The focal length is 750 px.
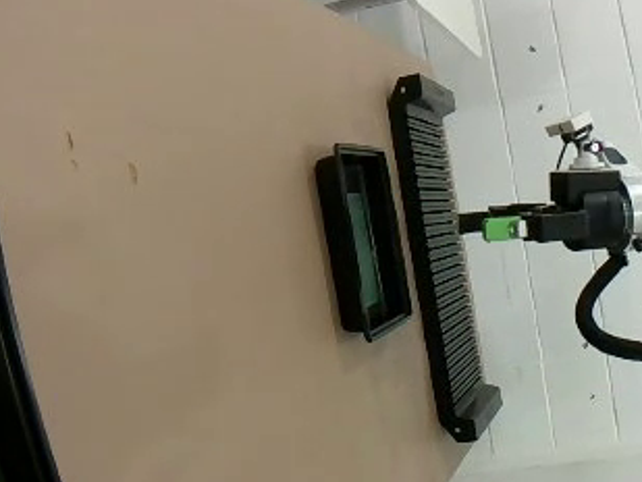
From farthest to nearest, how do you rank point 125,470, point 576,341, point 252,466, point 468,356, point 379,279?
1. point 576,341
2. point 468,356
3. point 379,279
4. point 252,466
5. point 125,470

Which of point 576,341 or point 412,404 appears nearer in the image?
point 412,404

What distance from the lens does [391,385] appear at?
2.639 feet

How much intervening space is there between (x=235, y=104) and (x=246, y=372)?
20.7 cm

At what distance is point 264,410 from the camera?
0.556 m

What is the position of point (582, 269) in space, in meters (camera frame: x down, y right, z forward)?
(0.072, 0.725, 2.002)

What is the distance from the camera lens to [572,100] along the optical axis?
197.8 cm

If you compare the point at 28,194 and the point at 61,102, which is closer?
the point at 28,194

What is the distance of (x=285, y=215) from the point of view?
2.108 ft

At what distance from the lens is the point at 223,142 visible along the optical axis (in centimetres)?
56.5

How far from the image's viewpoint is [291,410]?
0.594 m

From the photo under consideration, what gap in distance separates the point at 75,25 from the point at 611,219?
0.549 m

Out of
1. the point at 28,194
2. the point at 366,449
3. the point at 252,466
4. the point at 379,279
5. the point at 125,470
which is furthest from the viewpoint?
the point at 379,279

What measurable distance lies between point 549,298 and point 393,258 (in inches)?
53.98

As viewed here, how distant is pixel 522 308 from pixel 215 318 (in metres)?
1.699

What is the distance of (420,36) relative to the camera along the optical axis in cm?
209.6

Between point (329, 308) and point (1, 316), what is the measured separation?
0.410 metres

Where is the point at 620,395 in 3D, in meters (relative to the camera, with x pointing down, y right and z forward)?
(0.435, 0.843, 1.978)

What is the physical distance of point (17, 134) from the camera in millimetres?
370

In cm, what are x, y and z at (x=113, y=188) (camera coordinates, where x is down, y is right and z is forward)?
(-3.3, -12.5, 43.9)

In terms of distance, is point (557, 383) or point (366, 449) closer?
point (366, 449)

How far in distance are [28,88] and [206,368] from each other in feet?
0.717

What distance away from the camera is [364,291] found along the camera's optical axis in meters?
0.757
